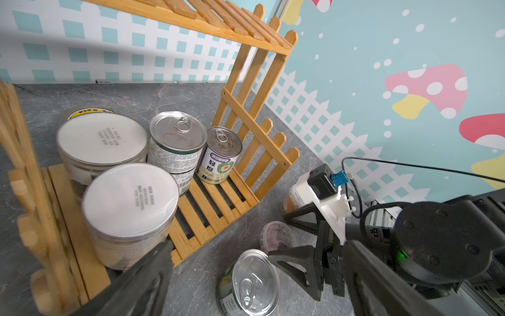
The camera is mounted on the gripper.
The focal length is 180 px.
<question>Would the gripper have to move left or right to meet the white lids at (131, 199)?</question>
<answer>Left!</answer>
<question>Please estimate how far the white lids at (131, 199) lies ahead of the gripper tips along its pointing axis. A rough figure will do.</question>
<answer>About 8 cm.</answer>
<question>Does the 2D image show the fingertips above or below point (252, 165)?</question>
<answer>Below.</answer>
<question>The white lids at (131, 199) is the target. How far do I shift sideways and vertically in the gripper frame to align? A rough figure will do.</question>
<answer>13 cm to the left, 3 cm down.</answer>
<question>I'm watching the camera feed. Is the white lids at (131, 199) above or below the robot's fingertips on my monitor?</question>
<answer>Above.</answer>
